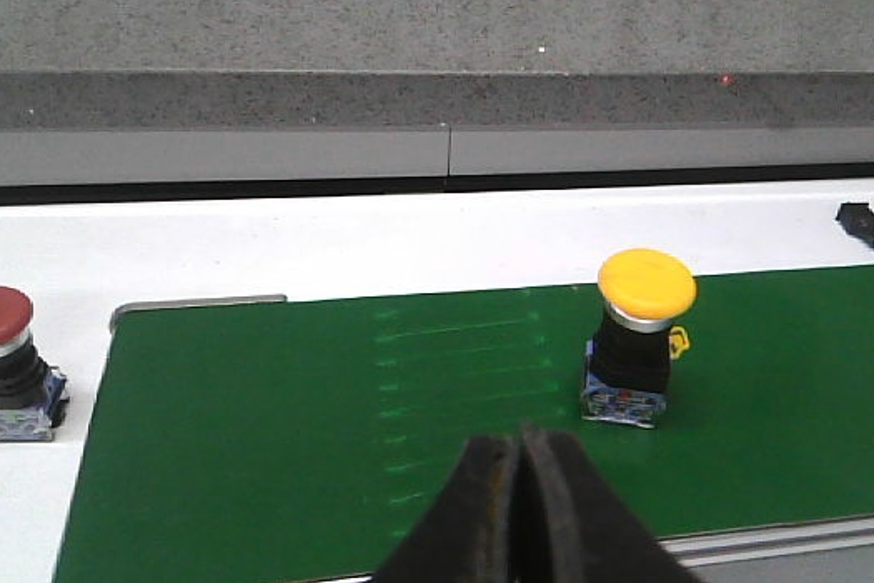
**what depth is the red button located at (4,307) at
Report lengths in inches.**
It's roughly 14.7 inches from the lens.

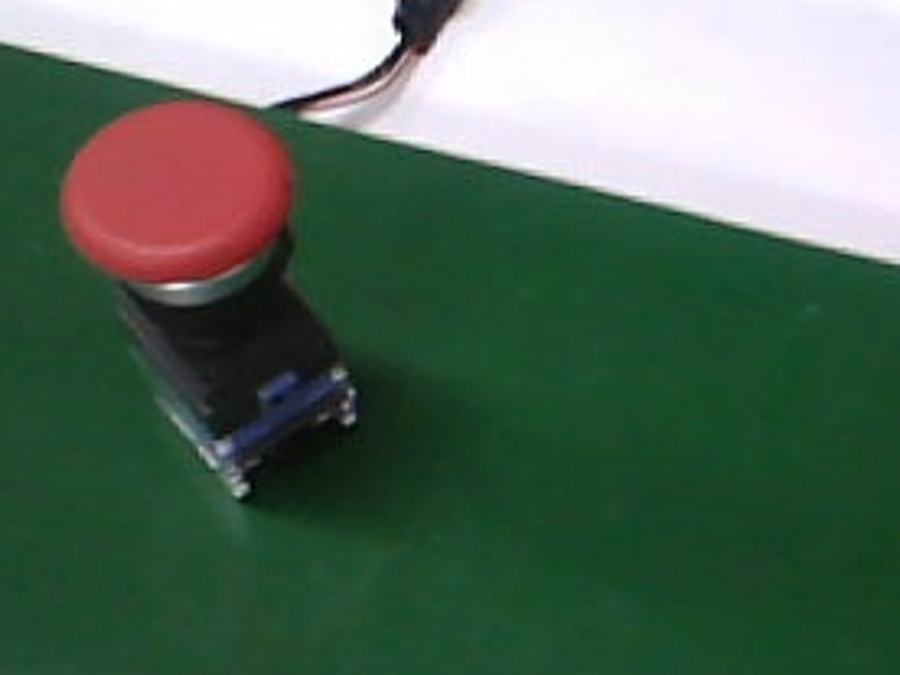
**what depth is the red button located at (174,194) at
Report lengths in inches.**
It's roughly 9.9 inches from the lens.

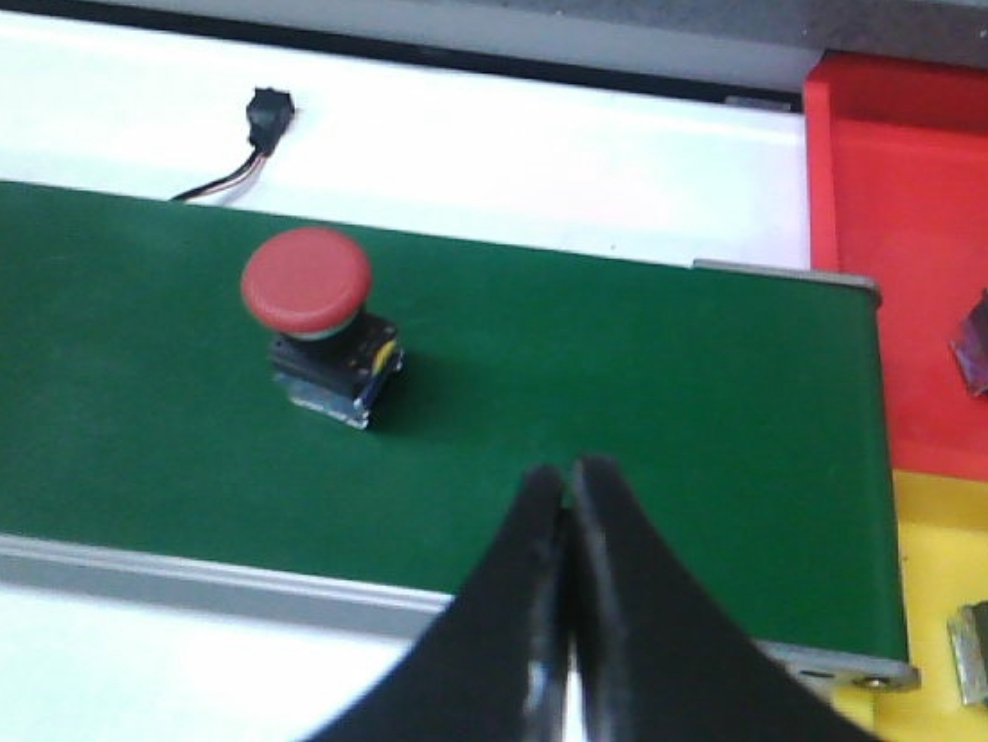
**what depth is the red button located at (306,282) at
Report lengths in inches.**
It's roughly 10.6 inches from the lens.

